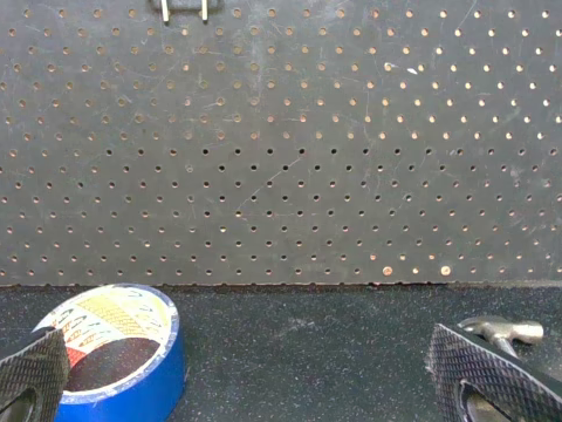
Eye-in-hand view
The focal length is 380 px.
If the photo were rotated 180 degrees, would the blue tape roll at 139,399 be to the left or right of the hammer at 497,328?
Right

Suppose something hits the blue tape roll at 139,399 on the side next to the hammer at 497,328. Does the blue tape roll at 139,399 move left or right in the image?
Left

